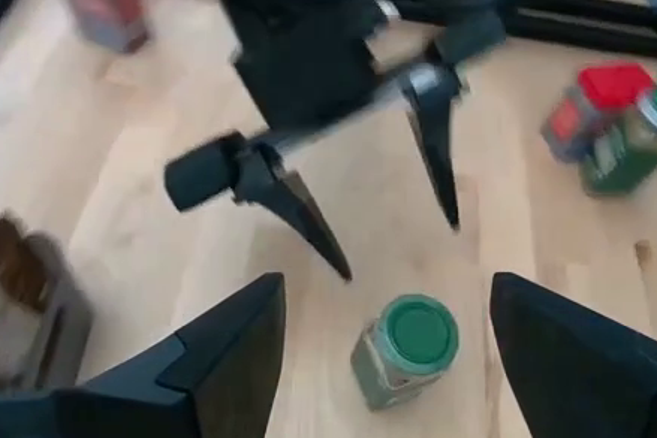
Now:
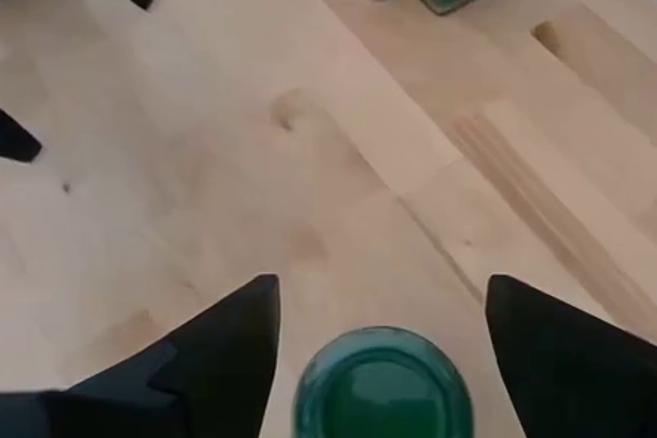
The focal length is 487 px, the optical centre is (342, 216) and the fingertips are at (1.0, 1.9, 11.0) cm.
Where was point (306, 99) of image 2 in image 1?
[470, 185]
